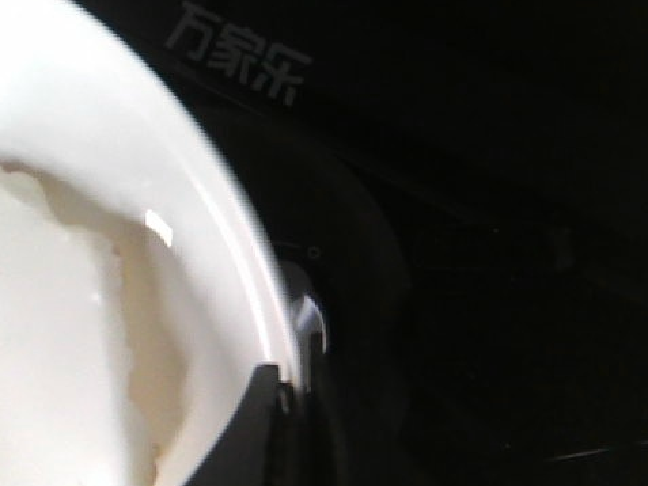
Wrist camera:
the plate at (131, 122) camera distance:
5.2 in
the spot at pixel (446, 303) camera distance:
7.0 in
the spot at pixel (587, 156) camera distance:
6.7 in
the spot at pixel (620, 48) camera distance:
6.7 in
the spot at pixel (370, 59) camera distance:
7.2 in
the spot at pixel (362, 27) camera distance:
7.2 in
